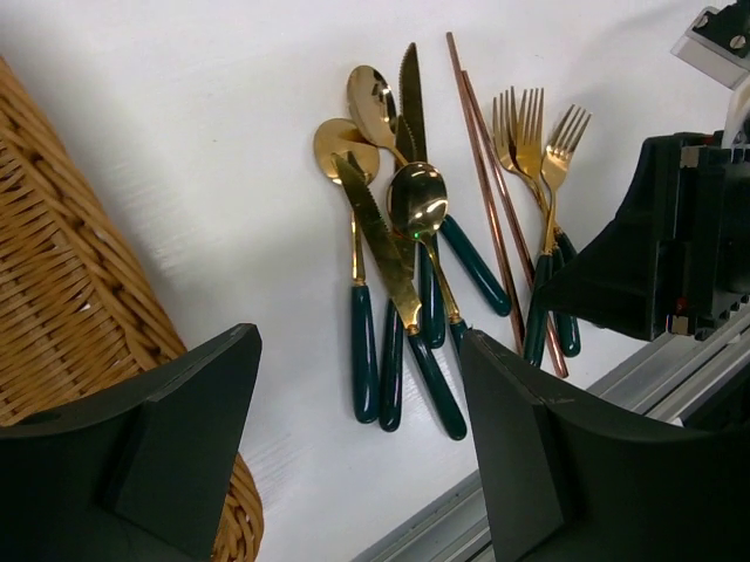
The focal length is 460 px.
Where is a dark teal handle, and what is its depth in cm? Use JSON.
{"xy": [449, 412], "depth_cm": 29.2}
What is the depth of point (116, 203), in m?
0.232
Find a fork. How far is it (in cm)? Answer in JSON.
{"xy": [566, 135], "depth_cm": 34.0}
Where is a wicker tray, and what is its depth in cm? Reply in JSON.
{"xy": [84, 324], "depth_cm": 22.0}
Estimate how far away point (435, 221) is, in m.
0.277
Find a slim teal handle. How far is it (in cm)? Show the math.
Pixel: (366, 385)
Endpoints: (365, 286), (365, 423)
Size in the image = 423 - 286 = 137 px
Real size ~ 8.1 cm
Distance from the camera = focal length * real size / size in the image = 460 * 8.1 / 137 = 27.2 cm
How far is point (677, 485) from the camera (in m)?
0.048
